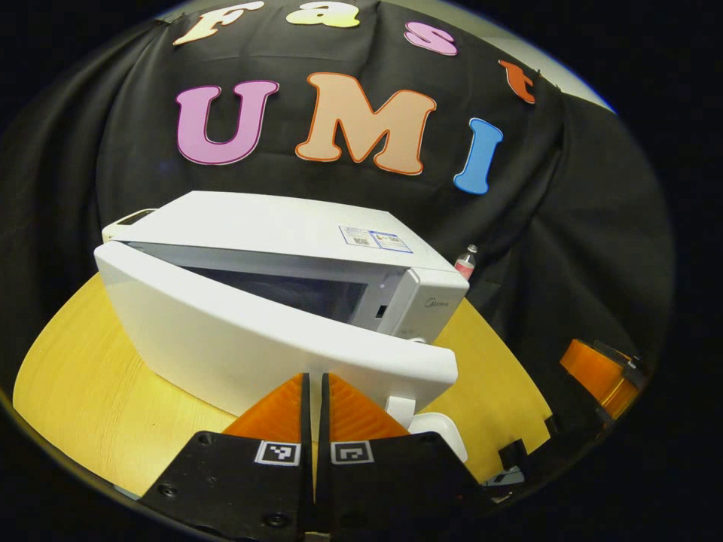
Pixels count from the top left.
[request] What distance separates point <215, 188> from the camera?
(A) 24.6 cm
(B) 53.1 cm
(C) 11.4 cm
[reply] B
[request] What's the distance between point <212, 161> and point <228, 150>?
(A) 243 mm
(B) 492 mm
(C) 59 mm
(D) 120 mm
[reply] C
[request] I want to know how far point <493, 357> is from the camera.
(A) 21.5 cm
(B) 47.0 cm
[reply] B
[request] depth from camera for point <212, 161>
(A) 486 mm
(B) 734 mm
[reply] A
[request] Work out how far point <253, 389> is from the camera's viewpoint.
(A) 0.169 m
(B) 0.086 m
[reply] A
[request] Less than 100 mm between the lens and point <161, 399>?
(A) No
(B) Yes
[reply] A
